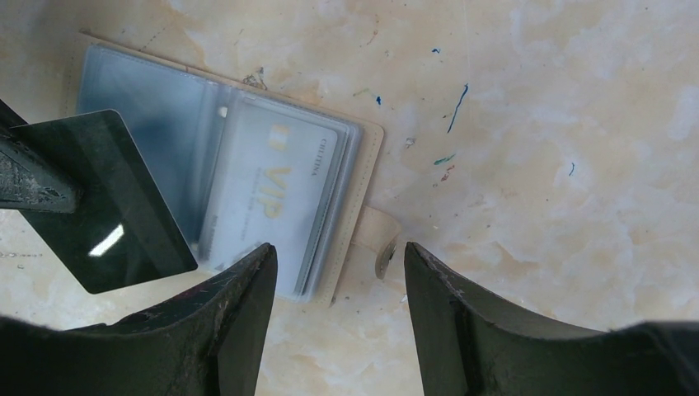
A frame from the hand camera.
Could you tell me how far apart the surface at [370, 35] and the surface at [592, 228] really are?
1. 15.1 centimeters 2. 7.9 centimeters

1

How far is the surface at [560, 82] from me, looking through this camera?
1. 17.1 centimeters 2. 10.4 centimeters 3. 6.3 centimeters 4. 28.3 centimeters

1

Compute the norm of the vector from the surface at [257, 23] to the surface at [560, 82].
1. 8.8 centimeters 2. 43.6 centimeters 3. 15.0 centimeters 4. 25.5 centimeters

3

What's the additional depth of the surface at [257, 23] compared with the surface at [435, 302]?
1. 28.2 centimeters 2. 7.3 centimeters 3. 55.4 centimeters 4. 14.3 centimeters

2

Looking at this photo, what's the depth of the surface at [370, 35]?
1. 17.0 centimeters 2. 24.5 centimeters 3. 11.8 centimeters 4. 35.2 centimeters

1

